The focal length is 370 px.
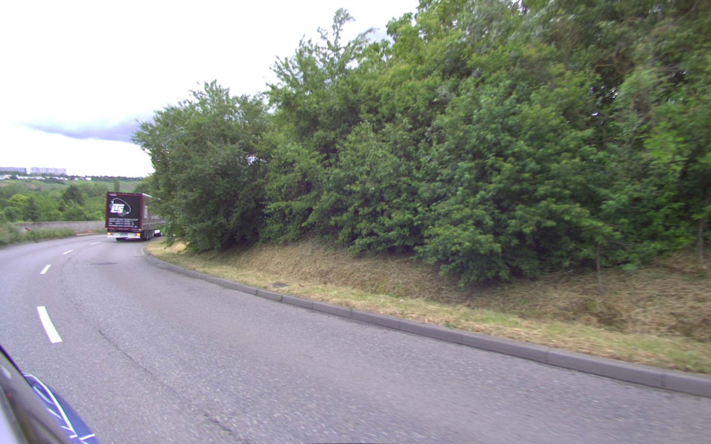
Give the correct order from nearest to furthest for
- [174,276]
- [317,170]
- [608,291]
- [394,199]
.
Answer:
[608,291] → [394,199] → [317,170] → [174,276]

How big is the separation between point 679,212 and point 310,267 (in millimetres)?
7470

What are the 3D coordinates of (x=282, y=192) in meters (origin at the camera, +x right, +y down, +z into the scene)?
(-2.14, -0.88, 11.69)

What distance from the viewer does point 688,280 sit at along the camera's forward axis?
16.3 ft

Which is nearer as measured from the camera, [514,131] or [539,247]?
[514,131]

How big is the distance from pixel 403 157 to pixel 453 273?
264 cm

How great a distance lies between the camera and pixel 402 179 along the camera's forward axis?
24.7ft

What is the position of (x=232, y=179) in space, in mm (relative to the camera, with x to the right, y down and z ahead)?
(-4013, -1382, 12605)

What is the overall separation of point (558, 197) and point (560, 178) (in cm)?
30

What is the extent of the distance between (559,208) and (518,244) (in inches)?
30.8

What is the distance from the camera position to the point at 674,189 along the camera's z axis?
5.52 m

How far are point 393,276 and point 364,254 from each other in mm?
1437

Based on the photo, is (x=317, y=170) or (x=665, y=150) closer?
(x=665, y=150)

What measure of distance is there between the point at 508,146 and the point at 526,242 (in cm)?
163

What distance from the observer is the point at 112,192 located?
28473 mm

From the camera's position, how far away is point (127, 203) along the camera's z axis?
28.8 metres

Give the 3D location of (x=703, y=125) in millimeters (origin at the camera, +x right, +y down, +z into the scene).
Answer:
(5172, -1346, 5403)

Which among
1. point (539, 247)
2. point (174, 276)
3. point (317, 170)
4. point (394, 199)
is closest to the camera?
point (539, 247)

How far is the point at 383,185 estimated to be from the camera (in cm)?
786

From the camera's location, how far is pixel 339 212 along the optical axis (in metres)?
10.3

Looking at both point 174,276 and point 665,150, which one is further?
point 174,276

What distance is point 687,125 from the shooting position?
17.9 ft

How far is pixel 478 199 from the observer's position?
5.99 m
